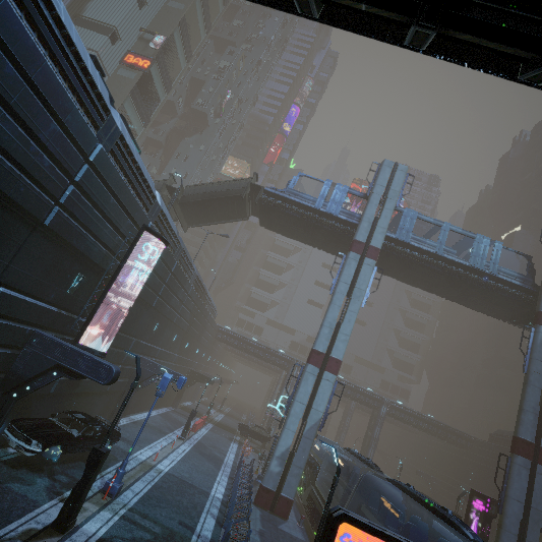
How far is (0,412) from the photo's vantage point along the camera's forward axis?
11.0m

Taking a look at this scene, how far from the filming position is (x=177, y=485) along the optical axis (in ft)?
55.5

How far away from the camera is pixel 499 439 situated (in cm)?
4217

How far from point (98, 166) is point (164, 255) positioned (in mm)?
9047

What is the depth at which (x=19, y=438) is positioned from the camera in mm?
11459

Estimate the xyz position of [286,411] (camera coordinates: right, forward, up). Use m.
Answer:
(0.94, 21.26, -9.33)

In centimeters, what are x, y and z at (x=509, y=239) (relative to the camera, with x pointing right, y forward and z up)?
(5310, 7574, 684)

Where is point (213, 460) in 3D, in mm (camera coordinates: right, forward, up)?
(-4571, 24530, -14724)

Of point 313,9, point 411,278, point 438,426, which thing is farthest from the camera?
point 438,426

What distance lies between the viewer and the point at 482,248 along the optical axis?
26919mm

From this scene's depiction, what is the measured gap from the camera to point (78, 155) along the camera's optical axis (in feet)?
35.9

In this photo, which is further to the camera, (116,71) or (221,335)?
(221,335)

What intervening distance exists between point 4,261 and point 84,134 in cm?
490

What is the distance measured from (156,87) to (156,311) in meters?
31.9

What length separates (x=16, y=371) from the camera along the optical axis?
11273 mm

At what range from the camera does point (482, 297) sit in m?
27.7

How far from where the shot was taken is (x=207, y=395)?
66792 mm

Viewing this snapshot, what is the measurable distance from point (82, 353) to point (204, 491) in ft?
38.5

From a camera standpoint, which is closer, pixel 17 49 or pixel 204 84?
pixel 17 49

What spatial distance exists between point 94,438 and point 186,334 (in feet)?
65.0

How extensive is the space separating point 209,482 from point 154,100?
42554 millimetres

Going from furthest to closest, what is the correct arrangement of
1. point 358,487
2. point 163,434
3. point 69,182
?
1. point 163,434
2. point 358,487
3. point 69,182

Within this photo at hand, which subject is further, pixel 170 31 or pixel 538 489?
pixel 170 31
